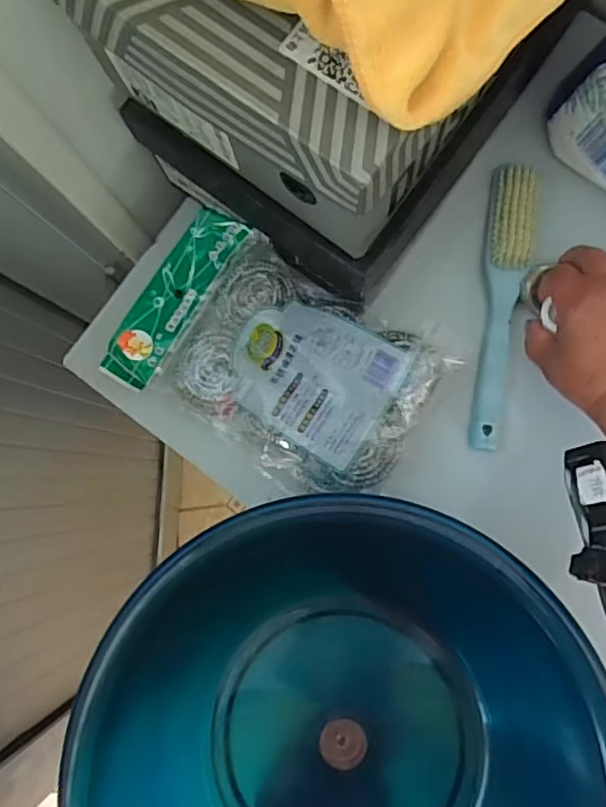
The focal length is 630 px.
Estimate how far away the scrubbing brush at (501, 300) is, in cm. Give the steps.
Opposite edges: (516, 163), (492, 451)
Real size across the view ≈ 22.4 cm
Apparent size = √((516 - 492)² + (451 - 163)²) = 289 px
Distance = focal length · real size / apparent size = 630 · 22.4 / 289 = 48.8 cm
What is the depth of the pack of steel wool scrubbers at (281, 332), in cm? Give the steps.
Opposite edges: (143, 288), (401, 452)
Real size across the view ≈ 22.6 cm
Apparent size = √((401 - 143)² + (452 - 288)²) = 306 px
Distance = focal length · real size / apparent size = 630 · 22.6 / 306 = 46.5 cm
